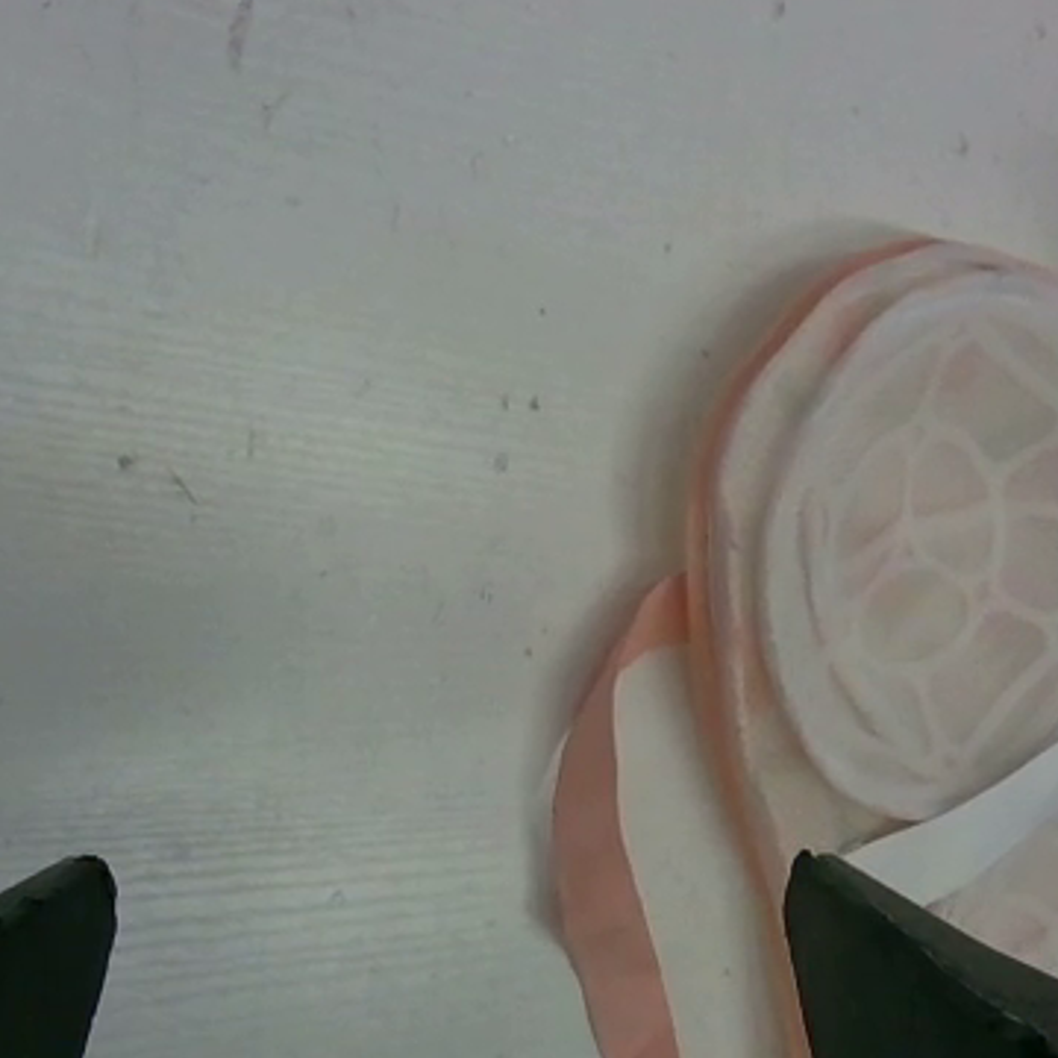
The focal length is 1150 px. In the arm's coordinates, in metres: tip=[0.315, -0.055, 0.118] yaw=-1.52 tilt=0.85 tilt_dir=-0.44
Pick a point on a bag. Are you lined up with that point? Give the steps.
Bag: at (950, 548)
Spot straight below the gripper: (239, 732)
Offset right in the image ≈ 0.198 m
Offset up in the image ≈ 0.040 m
Image right, in the arm's axes = (cos(yaw), sin(yaw)) = (cos(-1.52), sin(-1.52)) = (0.051, -0.999)
Image up, in the arm's axes = (-sin(yaw), cos(yaw)) = (0.999, 0.051)
Move = offset right × image right + offset up × image up = 0.198 × (0.051, -0.999) + 0.040 × (0.999, 0.051) = (0.050, -0.196) m
New position = tip + move = (0.315, -0.055) + (0.050, -0.196) = (0.365, -0.251) m
Distance to move = √(0.050² + (-0.196)²) = 0.202 m
Lined up (within 0.02 m)? 0.202 ≥ 0.02, so no
